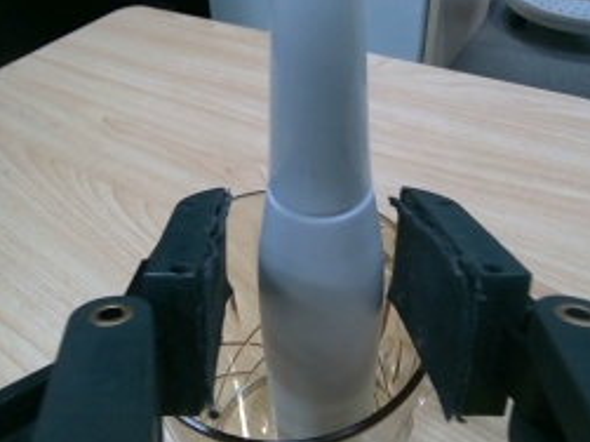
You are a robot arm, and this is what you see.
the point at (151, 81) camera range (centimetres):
42
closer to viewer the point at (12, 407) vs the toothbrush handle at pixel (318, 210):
point at (12, 407)
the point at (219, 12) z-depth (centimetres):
148
